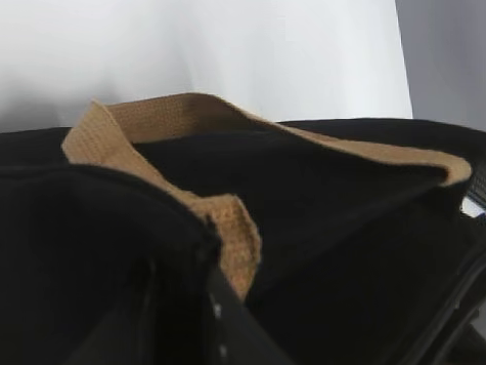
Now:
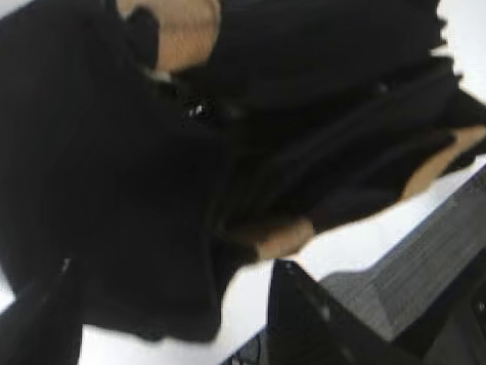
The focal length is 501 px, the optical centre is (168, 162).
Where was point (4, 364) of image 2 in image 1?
on the gripper
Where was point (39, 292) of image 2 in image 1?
on the gripper
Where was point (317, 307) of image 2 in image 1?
on the gripper
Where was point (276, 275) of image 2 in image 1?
on the gripper
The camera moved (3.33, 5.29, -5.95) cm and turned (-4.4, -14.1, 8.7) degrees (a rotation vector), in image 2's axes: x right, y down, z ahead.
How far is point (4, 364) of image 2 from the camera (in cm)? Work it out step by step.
Match in image 1: it moves with the camera, so can't triangulate
Depth by eye ≈ 7.4 cm
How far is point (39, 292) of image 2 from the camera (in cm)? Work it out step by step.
Match in image 1: it moves with the camera, so can't triangulate
Depth by eye ≈ 9.8 cm
